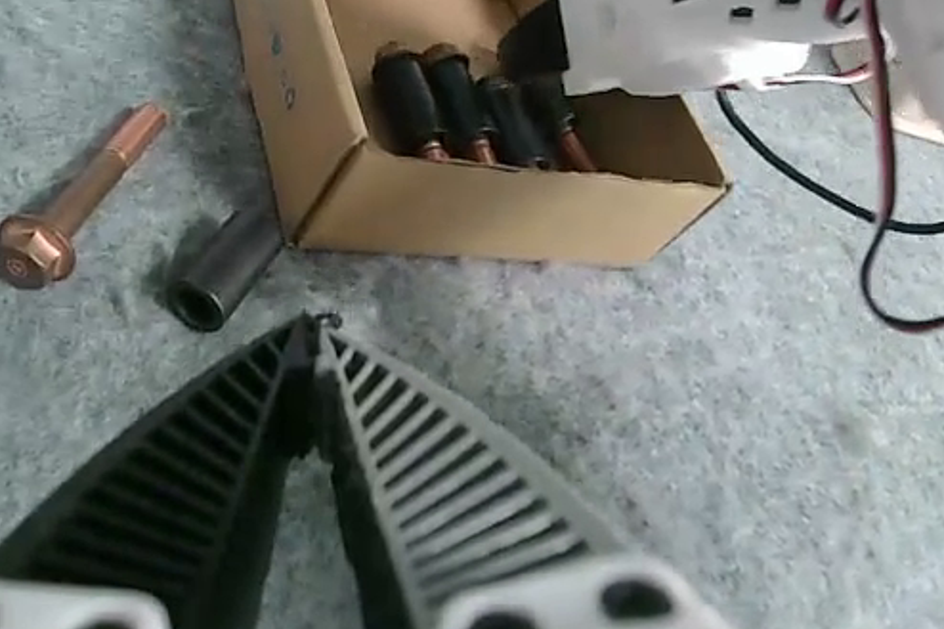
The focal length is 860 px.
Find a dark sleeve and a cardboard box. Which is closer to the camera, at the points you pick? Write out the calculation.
Dark sleeve: at (224, 274), depth ~ 23.0 cm
Cardboard box: at (520, 216), depth ~ 27.8 cm
Comparison: 23.0 < 27.8
Closer: dark sleeve
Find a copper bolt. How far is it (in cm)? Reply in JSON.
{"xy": [81, 197], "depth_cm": 23.1}
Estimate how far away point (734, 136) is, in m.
0.430
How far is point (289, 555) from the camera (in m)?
0.204
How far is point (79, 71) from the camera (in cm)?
27.0
